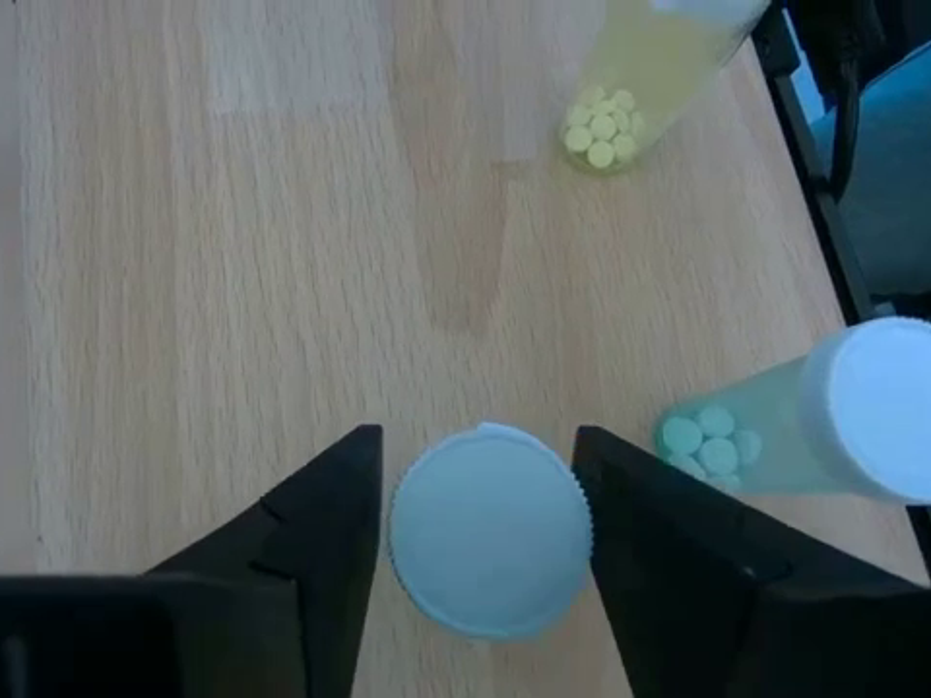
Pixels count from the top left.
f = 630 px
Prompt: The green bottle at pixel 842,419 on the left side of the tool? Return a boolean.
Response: false

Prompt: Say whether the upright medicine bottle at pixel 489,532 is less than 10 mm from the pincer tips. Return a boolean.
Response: false

